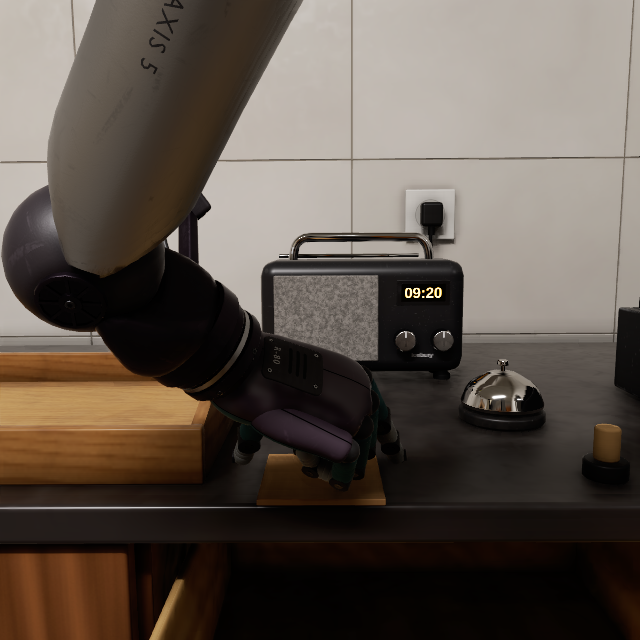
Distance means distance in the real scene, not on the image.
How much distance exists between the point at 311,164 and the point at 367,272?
0.341 meters

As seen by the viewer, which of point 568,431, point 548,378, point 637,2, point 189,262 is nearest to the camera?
point 189,262

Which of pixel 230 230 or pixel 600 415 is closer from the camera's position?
pixel 600 415

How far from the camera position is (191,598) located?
1.623 feet

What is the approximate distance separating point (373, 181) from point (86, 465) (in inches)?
28.26

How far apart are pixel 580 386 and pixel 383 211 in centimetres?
44.4

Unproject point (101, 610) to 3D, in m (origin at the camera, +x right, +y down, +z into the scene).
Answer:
(-0.160, 0.213, 0.449)

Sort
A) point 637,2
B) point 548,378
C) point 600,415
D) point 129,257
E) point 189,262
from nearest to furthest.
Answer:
1. point 129,257
2. point 189,262
3. point 600,415
4. point 548,378
5. point 637,2

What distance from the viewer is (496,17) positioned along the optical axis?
39.17 inches

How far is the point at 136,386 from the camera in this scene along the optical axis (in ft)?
2.402

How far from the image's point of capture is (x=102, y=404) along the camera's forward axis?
0.654 m

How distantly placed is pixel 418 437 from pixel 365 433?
0.660 ft

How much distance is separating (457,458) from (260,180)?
2.176ft

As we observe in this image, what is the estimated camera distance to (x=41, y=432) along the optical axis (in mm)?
457

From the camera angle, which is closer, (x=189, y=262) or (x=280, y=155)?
(x=189, y=262)

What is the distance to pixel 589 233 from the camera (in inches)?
40.99

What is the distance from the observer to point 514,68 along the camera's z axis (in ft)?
3.299

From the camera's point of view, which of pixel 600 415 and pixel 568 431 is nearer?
pixel 568 431

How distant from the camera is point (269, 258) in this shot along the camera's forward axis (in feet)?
3.448

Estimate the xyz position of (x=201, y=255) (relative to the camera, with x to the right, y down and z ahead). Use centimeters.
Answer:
(-20.4, -11.1, 105.1)

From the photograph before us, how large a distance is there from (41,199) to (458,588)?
23.31 inches

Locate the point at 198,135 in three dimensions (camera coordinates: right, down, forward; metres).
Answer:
(-0.048, -0.073, 0.243)

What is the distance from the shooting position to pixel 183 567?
0.488 m
